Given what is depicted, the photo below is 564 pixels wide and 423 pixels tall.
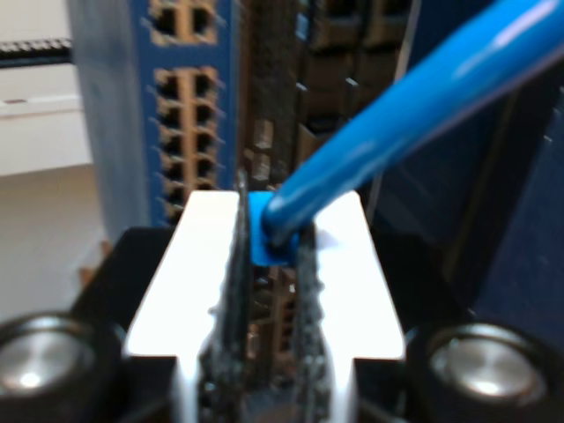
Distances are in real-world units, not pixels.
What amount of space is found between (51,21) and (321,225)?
119.99 inches

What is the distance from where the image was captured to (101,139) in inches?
14.17

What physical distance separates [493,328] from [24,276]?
298.1 cm

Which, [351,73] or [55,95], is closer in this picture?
[351,73]

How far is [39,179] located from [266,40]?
11.536 ft

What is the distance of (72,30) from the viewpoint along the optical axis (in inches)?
14.82

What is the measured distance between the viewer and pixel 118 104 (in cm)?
27.9

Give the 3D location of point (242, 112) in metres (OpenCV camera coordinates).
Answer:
(-0.022, -0.047, 0.261)

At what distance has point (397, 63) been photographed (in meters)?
0.273

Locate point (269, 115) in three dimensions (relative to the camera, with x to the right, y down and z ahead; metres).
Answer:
(-0.010, -0.047, 0.268)

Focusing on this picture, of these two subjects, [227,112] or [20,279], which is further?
[20,279]

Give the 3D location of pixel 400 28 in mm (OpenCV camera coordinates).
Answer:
(54, -87, 259)

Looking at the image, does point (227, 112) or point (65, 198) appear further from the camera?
point (65, 198)

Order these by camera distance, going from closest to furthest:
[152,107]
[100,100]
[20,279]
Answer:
[152,107] → [100,100] → [20,279]

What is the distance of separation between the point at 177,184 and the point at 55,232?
2.930 metres

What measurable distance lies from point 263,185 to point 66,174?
3490 millimetres

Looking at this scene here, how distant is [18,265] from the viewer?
2.741 meters

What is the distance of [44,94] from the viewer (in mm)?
3234

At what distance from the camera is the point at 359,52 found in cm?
25.9

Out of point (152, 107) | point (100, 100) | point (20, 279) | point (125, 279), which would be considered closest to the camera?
point (125, 279)

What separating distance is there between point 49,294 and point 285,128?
2684 mm

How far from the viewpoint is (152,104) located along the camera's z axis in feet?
0.791

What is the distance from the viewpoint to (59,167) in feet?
11.802
